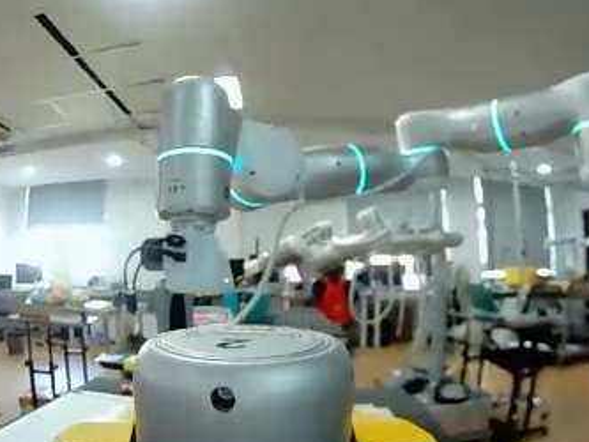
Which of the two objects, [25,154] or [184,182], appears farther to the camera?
[25,154]

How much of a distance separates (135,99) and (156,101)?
0.683 ft

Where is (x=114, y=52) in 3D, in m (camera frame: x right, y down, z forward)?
(-1.295, -1.298, 2.361)

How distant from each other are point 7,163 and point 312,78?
396.4cm

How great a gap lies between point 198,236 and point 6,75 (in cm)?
310.2

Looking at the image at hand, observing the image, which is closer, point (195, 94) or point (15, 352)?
point (195, 94)

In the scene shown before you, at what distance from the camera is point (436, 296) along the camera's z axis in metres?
2.093

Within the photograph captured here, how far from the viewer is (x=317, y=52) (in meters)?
2.664

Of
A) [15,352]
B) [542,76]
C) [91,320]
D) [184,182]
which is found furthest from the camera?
[15,352]

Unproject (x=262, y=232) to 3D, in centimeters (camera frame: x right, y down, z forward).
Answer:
(-43.2, 15.7, 509.5)

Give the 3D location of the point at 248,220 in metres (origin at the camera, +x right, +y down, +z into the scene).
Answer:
(-0.625, -0.013, 5.100)

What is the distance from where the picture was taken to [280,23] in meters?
2.300

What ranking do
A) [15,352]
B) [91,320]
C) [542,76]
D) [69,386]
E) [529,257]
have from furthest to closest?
[529,257] → [15,352] → [542,76] → [69,386] → [91,320]

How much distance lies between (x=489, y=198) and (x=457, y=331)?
2.228 meters

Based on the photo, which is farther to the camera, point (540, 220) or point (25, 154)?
point (540, 220)

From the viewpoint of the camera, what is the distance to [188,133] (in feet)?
1.436

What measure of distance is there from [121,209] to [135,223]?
299 millimetres

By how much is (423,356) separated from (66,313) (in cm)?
215.4

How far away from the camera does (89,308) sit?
206.8 cm

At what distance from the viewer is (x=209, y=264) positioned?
0.427 meters

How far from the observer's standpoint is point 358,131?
4086mm

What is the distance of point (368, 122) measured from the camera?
4.012 meters

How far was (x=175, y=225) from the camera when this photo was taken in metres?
0.438
